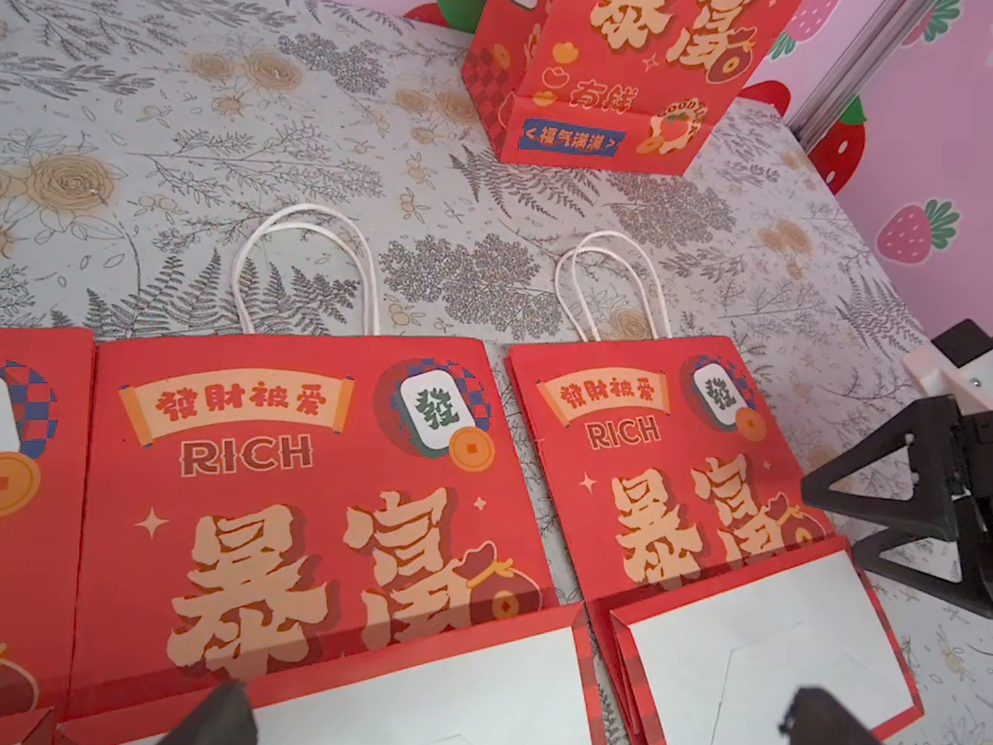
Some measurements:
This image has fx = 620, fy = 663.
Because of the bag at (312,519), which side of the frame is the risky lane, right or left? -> Left
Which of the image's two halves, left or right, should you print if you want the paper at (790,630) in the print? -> Right
